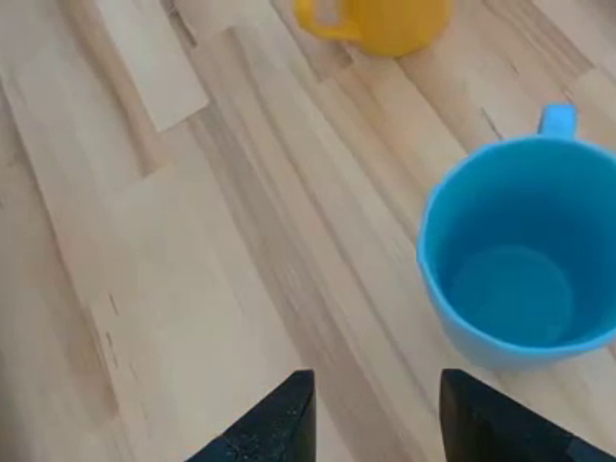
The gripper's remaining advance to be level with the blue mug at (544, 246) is 17 cm.
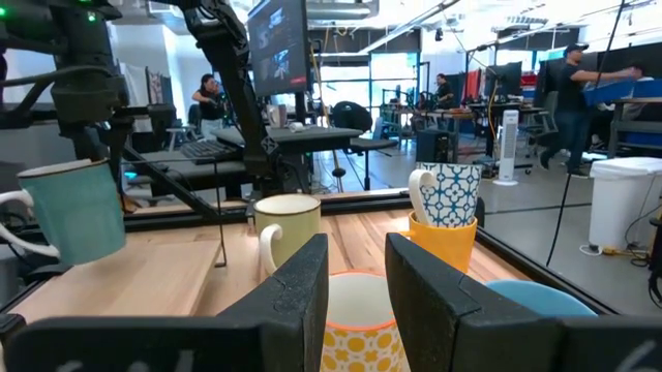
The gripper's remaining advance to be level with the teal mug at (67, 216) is 27 cm.
